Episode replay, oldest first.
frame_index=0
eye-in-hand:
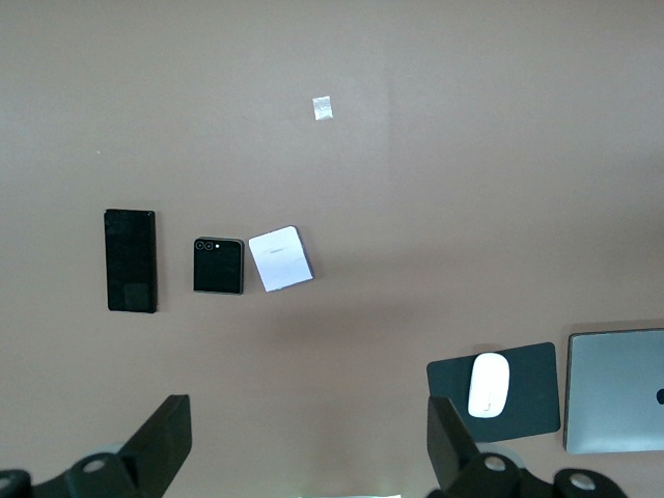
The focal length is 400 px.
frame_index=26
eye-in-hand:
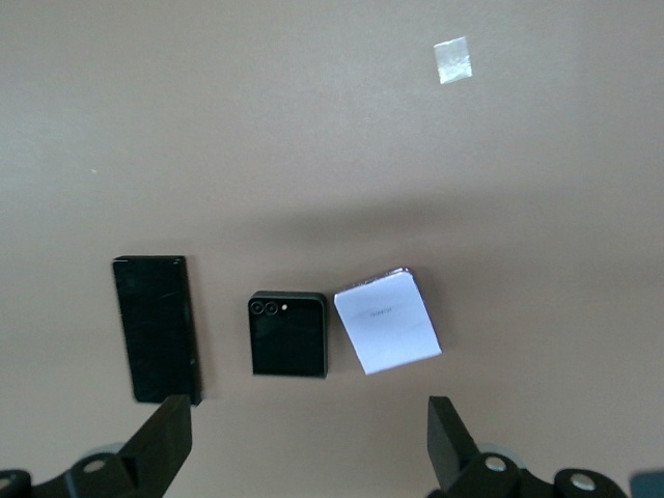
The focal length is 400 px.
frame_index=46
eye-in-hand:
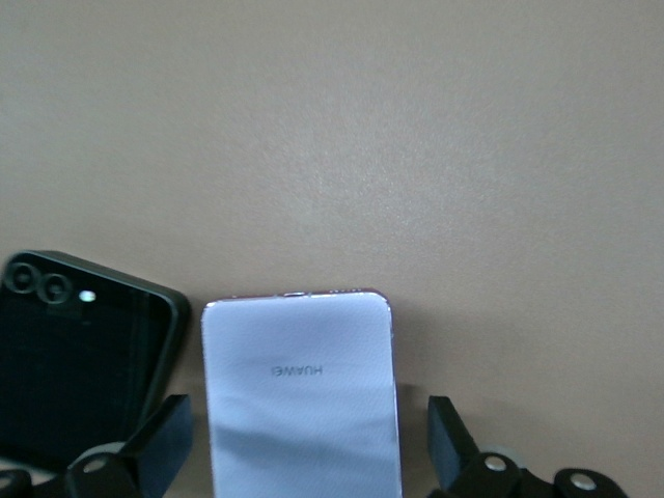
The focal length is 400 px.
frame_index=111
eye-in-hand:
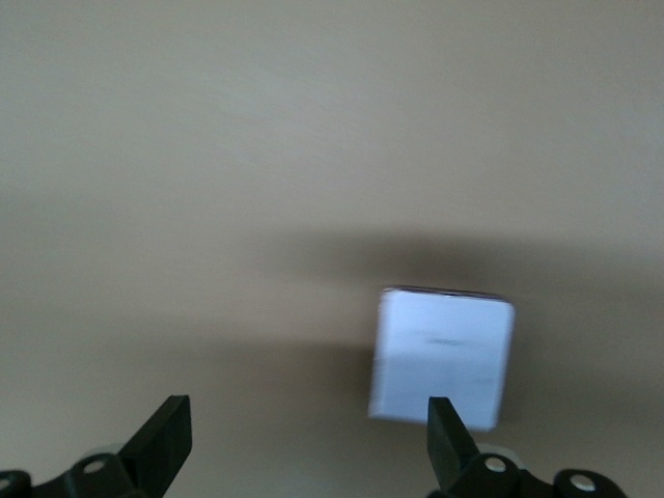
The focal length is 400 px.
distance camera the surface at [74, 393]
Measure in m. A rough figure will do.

0.28 metres

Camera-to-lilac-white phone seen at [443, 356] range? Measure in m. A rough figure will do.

0.21 metres

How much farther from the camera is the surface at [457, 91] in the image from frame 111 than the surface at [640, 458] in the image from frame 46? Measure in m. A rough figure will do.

0.06 metres

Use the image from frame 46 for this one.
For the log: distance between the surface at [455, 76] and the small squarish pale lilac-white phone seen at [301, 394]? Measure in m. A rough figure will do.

0.14 metres

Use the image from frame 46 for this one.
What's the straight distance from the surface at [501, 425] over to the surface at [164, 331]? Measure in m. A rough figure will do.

0.14 metres

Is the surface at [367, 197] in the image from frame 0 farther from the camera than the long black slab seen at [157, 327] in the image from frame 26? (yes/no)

yes

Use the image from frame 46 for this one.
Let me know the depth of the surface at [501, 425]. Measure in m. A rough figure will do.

0.17 metres

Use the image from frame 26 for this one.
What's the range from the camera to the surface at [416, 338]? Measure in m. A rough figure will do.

0.36 metres

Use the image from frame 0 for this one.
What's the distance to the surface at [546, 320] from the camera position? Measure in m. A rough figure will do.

0.62 metres

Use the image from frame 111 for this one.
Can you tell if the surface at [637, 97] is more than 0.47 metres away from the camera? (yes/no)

no

